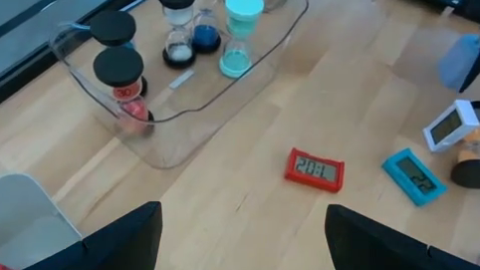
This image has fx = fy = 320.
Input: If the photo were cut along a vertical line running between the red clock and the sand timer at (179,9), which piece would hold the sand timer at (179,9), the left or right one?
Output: left
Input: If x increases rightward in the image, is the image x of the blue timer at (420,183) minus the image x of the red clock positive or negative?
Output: positive
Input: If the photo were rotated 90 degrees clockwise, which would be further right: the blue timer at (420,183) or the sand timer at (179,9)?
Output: the sand timer
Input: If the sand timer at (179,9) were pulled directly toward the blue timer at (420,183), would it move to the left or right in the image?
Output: right
